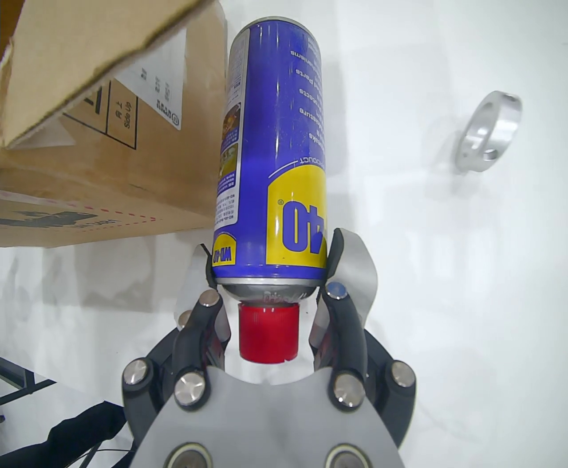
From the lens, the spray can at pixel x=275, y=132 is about 10.1 centimeters away.
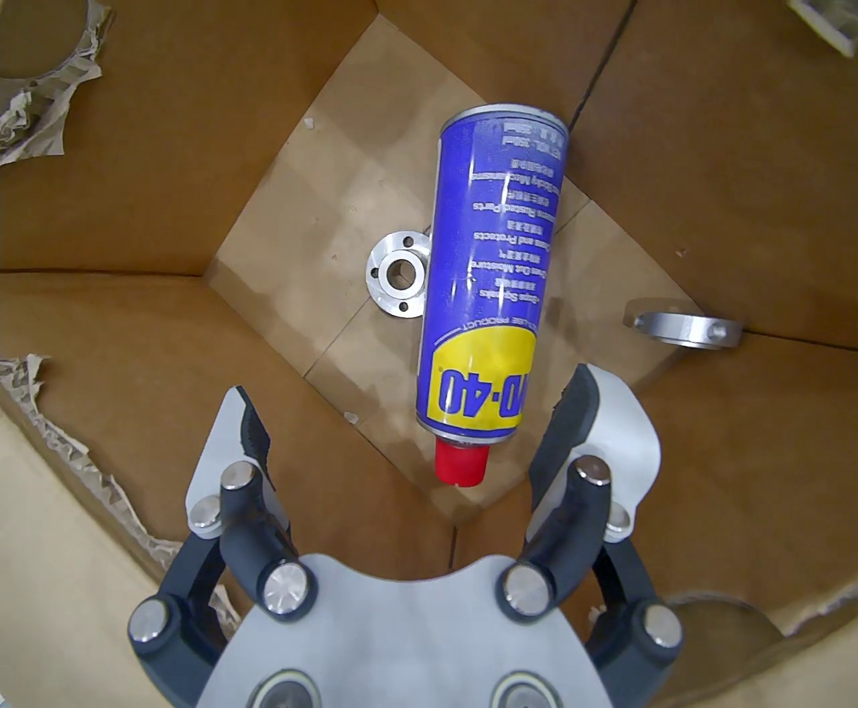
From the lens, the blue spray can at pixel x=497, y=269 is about 15.4 centimeters away.
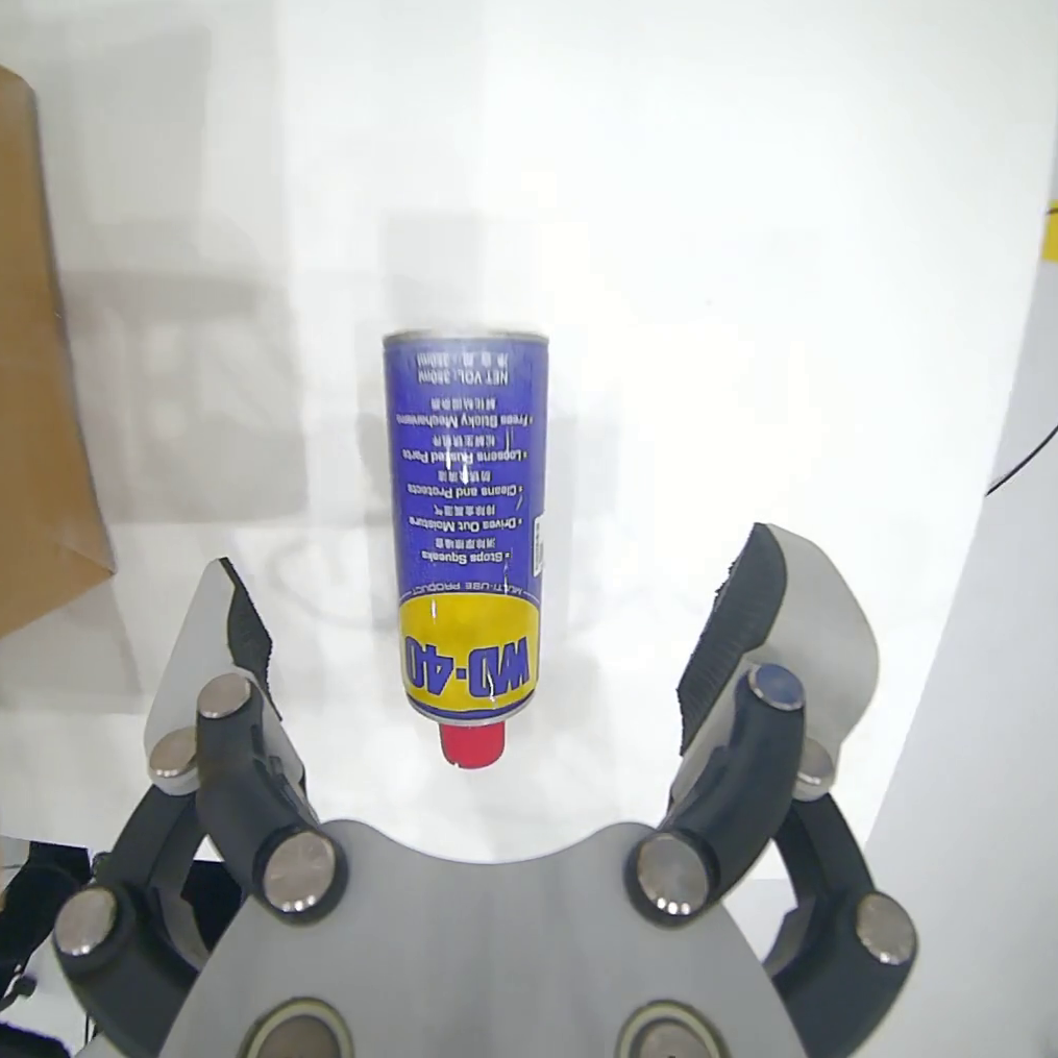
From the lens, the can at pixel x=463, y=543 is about 19.9 centimeters away.
